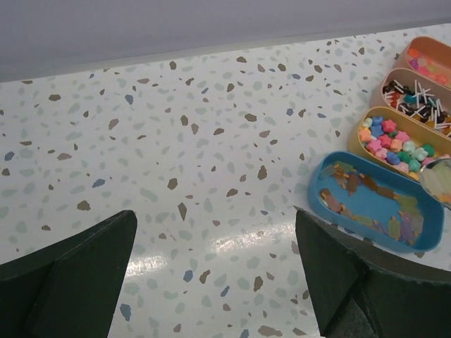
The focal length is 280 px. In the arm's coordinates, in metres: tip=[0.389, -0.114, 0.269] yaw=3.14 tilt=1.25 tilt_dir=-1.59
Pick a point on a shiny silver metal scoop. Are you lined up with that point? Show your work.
Shiny silver metal scoop: at (434, 174)
Going straight down, the gripper lands at: (212, 261)
Offset right in the image ≈ 0.221 m
Offset up in the image ≈ 0.068 m
Image right, in the arm's axes = (cos(yaw), sin(yaw)) = (cos(3.14), sin(3.14)) = (-1.000, 0.002)
Image up, in the arm's axes = (-sin(yaw), cos(yaw)) = (-0.002, -1.000)
Move = offset right · image right + offset up · image up = 0.221 · (-1.000, 0.002) + 0.068 · (-0.002, -1.000) = (-0.221, -0.068) m
Target = tip + move = (0.389, -0.114) + (-0.221, -0.068) = (0.168, -0.182) m
Distance to move = √((-0.221)² + (-0.068)²) = 0.231 m
Lined up (within 0.02 m)? 0.231 ≥ 0.02, so no
